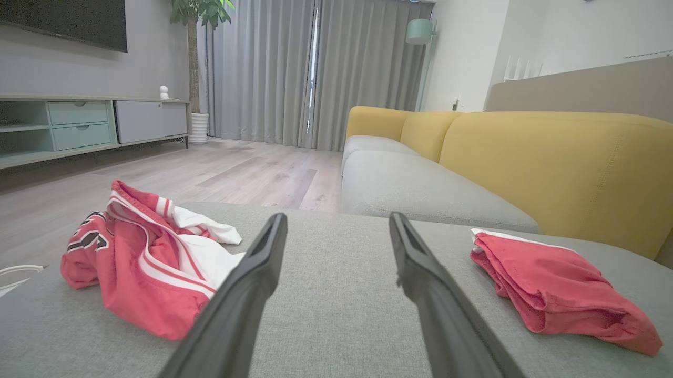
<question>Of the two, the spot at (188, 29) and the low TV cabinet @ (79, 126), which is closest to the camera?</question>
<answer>The low TV cabinet @ (79, 126) is nearer the lens.</answer>
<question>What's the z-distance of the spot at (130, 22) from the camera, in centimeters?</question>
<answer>It's about 220.8 cm away.</answer>
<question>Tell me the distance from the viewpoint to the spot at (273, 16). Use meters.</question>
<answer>3.362 m from the camera.</answer>
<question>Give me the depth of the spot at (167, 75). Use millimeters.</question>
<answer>Depth: 2794 mm.</answer>
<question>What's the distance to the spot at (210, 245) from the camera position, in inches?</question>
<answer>Close to 12.4 in.</answer>
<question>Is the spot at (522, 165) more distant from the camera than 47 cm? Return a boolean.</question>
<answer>True</answer>
